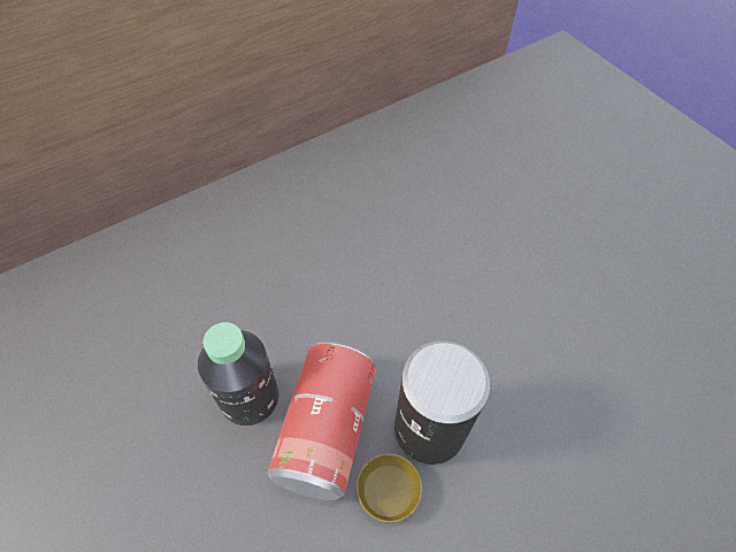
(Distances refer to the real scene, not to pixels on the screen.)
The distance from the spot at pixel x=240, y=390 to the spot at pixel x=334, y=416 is 7.9 centimeters.
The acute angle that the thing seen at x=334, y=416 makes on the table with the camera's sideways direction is 76 degrees.
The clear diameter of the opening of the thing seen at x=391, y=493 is 5.3 centimeters.
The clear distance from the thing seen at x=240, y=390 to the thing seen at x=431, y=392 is 11.3 centimeters.
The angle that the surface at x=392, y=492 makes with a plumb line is 90 degrees.
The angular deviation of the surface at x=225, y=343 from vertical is 90 degrees.
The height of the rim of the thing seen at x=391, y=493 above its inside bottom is 1.3 centimeters.
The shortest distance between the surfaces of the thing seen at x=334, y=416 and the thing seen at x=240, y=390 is 2.0 centimeters.
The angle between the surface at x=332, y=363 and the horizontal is 3 degrees.
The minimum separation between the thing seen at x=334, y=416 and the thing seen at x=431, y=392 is 2.7 centimeters.
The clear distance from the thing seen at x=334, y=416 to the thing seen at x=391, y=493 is 0.9 centimeters.
